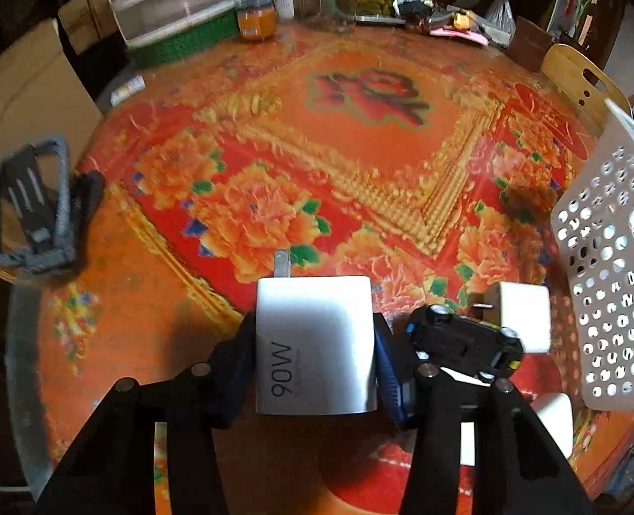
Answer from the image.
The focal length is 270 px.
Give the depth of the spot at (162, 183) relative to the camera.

204 mm

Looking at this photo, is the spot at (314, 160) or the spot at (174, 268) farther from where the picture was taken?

the spot at (314, 160)

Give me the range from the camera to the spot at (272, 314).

102 mm

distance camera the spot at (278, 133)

220 mm

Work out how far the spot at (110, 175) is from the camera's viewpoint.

216 mm

